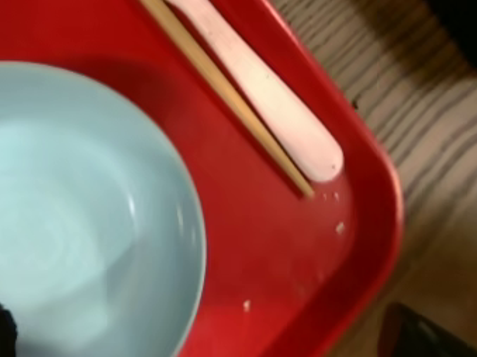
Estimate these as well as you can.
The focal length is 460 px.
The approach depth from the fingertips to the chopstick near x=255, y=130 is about 0.12 metres.
